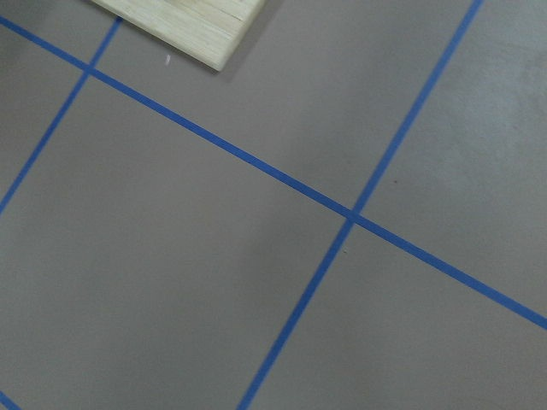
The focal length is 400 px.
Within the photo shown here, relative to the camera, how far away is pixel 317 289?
42.7 cm

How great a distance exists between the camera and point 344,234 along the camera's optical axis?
1.419 feet

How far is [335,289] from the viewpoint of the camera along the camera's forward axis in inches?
16.71

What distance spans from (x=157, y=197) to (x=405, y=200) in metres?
0.286

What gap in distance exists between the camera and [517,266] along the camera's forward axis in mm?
399

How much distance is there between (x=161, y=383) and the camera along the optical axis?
0.437 m

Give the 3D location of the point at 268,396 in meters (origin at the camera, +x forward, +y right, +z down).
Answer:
(0.417, -0.006, 0.204)

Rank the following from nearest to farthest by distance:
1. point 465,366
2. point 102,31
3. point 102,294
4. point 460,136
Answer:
point 465,366 < point 460,136 < point 102,294 < point 102,31

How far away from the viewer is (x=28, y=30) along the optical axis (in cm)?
55.1

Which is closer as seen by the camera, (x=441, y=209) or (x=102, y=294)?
(x=441, y=209)

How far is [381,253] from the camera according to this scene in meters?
0.423

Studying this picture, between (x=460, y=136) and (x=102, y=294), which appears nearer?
(x=460, y=136)

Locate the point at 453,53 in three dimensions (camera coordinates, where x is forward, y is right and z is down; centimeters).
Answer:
(44.7, 20.2, -17.0)

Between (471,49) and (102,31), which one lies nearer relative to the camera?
(471,49)

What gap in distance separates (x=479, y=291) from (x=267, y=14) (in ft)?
1.316

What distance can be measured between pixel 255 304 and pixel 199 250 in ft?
0.294

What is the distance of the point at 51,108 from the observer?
0.523 meters

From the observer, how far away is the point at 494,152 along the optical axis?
42.1 cm

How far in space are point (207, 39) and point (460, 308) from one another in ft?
1.376

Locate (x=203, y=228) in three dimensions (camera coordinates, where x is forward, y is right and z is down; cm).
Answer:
(46.0, -8.2, 2.9)

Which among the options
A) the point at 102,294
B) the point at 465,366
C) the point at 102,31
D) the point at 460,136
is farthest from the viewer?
the point at 102,31

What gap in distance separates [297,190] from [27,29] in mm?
448

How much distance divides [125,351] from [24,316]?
140 mm
